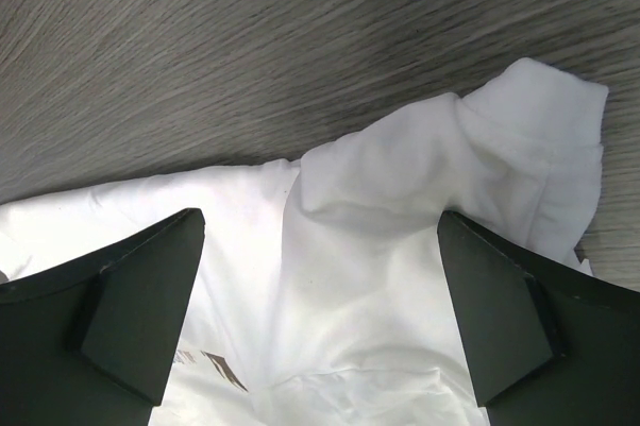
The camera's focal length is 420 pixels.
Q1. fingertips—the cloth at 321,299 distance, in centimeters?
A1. 6cm, roughly.

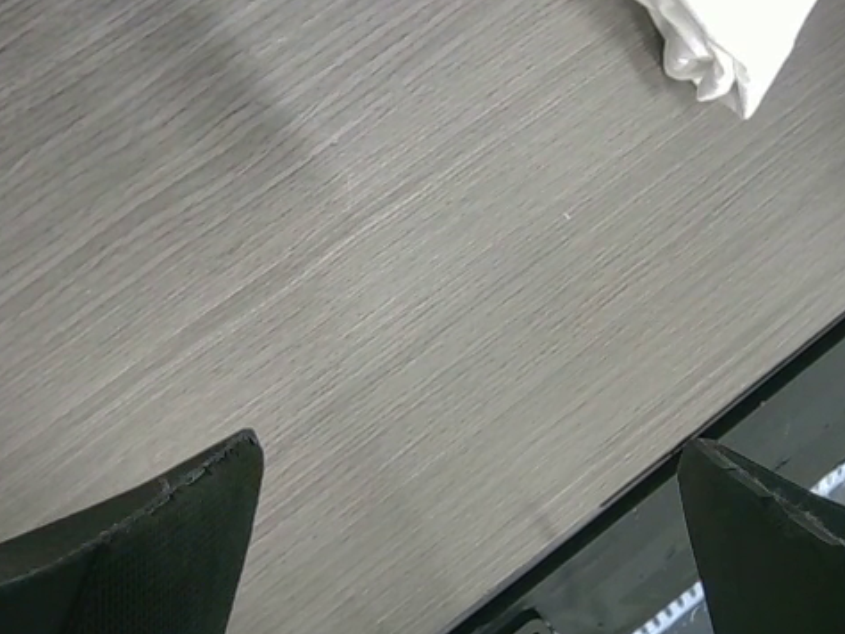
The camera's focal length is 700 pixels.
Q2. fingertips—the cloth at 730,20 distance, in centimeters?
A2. 23cm, roughly.

